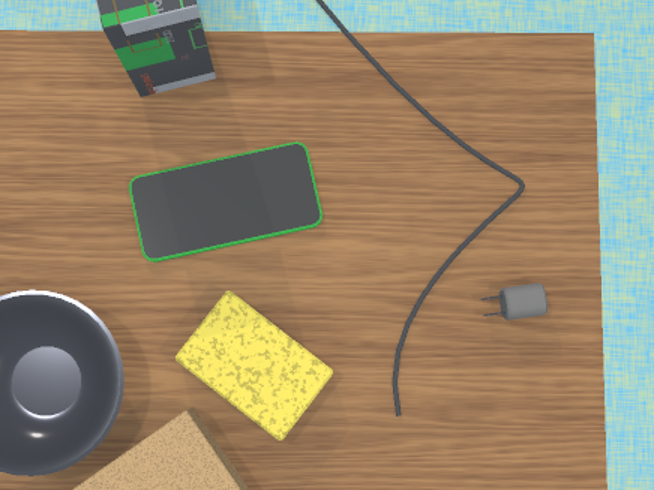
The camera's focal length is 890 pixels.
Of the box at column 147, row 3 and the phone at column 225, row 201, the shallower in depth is the box.
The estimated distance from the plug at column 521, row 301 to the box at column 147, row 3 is 35 cm.
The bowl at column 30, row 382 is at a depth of 68 cm.
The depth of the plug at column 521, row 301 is 69 cm.
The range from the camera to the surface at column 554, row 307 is 71 cm.
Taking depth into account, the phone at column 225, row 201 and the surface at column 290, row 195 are 5 cm apart.
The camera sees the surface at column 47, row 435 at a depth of 67 cm.
